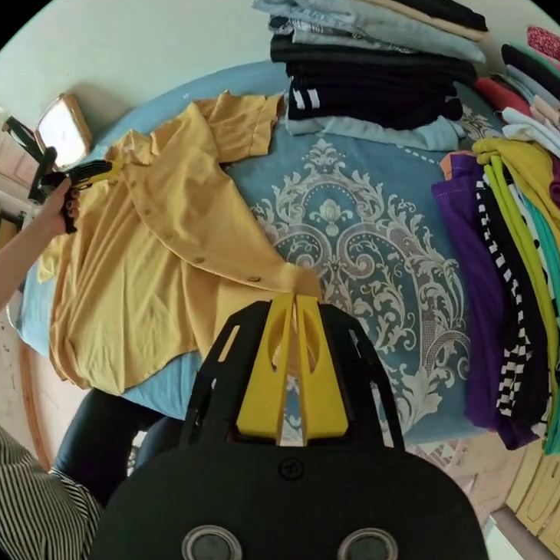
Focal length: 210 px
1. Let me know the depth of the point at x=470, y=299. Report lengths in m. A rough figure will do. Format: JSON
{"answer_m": 0.24}
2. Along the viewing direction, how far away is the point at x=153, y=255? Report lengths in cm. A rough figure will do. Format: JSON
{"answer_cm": 41}
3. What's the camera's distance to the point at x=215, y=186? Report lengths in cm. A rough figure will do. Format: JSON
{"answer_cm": 39}
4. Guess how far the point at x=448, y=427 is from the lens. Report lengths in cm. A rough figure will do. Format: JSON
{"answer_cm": 21}
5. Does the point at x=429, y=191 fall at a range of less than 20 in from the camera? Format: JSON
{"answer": true}
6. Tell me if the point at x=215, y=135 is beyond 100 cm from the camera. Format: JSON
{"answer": false}
